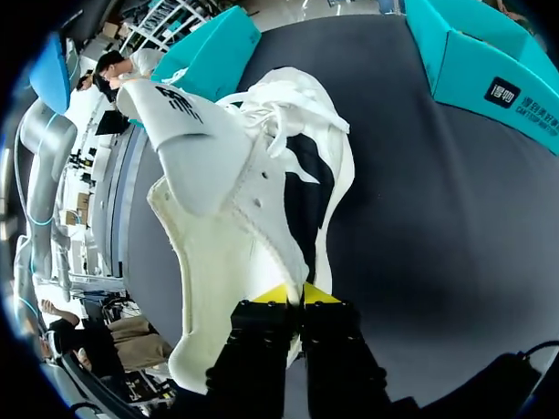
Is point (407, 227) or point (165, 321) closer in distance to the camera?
point (407, 227)

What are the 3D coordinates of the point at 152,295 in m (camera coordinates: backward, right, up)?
(-0.459, -0.403, -0.263)

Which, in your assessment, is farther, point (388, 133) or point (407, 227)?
point (388, 133)

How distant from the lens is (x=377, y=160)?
0.734 ft

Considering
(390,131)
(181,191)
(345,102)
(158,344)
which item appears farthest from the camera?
(158,344)

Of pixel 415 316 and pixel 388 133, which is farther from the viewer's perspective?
pixel 388 133

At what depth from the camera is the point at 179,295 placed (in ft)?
1.255

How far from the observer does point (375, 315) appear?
198 mm

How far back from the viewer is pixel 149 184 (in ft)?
1.709

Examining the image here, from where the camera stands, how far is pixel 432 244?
178 millimetres

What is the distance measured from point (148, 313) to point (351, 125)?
790 millimetres

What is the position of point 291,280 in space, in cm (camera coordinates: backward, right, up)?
(-9.6, 0.6, -3.7)

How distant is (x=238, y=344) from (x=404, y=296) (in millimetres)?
218

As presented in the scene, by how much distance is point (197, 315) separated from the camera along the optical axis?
0.450 feet

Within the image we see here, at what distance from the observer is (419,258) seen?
0.184 meters

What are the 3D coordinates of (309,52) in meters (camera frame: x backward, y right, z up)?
(-0.301, 0.054, 0.334)

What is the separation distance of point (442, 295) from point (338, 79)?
0.368m

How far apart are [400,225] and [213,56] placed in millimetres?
457

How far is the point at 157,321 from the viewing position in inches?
17.56

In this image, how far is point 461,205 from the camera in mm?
162

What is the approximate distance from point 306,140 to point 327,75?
0.241 metres

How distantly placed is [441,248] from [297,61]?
41.9cm

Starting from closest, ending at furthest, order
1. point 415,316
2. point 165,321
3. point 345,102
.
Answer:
point 415,316 < point 345,102 < point 165,321
